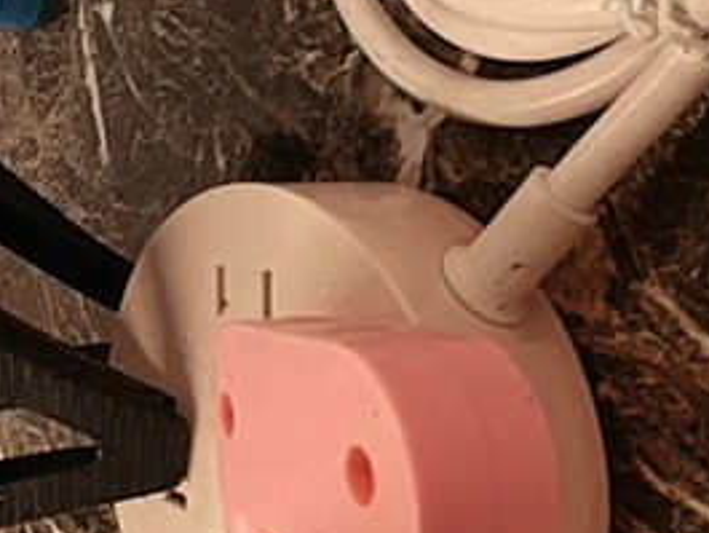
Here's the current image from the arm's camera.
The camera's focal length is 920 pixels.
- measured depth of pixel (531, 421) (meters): 0.082
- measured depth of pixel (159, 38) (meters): 0.215
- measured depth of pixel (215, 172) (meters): 0.199
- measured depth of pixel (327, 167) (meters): 0.171
